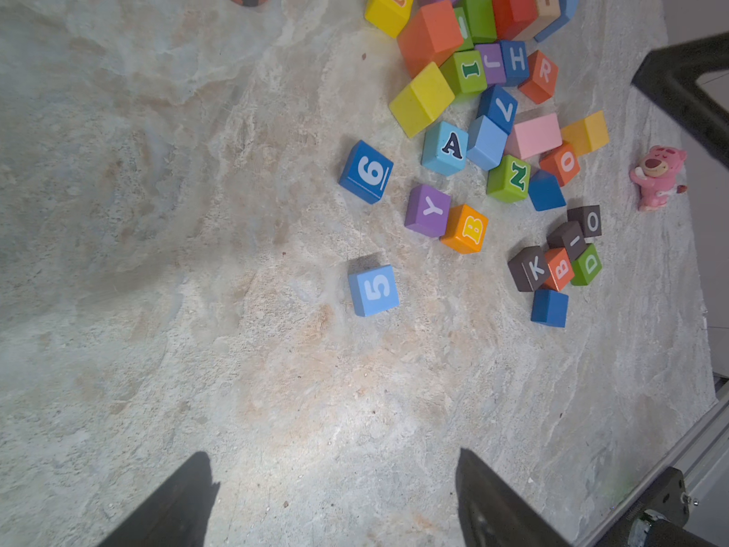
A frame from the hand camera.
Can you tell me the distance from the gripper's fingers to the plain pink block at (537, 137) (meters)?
0.312 m.

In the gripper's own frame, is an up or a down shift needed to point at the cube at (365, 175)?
Up.

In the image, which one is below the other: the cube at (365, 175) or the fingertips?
The fingertips.

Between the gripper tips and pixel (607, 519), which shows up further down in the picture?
Pixel (607, 519).

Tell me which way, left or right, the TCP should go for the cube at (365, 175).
Right.

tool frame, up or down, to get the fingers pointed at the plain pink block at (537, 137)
Up.

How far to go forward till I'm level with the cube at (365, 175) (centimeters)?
16.1 cm.

